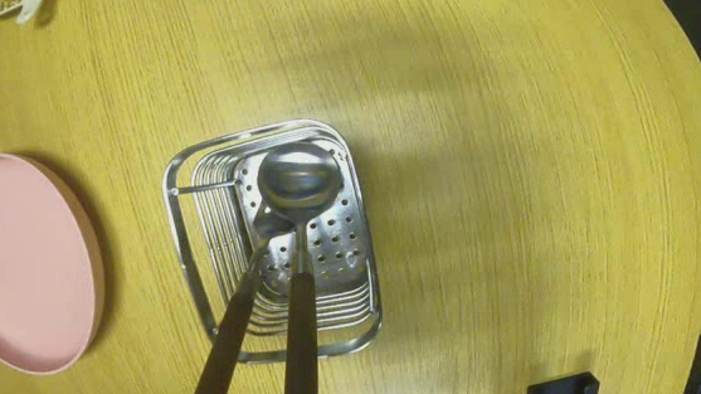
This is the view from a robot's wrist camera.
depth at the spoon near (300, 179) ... 0.24 m
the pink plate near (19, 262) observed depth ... 0.24 m
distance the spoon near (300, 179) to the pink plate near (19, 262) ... 0.24 m
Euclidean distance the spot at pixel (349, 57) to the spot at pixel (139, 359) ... 0.29 m
